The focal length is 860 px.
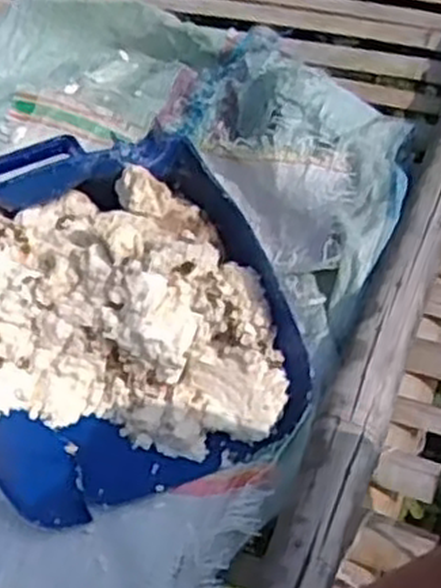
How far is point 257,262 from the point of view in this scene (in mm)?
775

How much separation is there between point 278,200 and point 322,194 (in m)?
0.048

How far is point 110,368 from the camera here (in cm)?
77.8

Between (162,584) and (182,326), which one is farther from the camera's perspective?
(182,326)

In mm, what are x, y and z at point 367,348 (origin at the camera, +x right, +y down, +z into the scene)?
(123, 46, 721)

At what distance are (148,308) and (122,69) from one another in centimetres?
46.1

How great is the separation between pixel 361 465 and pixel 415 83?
557mm

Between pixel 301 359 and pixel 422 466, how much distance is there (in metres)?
0.138

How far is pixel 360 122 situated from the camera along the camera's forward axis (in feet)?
3.024

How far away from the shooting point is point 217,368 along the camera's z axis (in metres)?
0.743

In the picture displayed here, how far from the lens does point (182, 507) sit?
0.715 meters

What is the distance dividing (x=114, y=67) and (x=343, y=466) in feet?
2.129

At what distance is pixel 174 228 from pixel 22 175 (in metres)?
0.148

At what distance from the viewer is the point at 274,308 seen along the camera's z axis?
2.556 feet

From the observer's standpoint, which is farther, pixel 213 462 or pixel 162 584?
pixel 213 462

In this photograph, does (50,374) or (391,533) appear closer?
(391,533)

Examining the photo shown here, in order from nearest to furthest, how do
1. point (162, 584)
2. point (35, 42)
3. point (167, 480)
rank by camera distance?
point (162, 584) → point (167, 480) → point (35, 42)

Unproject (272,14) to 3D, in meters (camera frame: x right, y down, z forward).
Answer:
(0.069, -0.372, 1.169)

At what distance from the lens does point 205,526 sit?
26.40 inches

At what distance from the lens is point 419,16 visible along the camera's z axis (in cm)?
112.4

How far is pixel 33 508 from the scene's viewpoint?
2.321ft

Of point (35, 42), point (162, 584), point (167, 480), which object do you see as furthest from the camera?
point (35, 42)

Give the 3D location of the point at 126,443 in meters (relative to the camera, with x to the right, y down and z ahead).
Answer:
(-0.084, 0.134, 0.763)
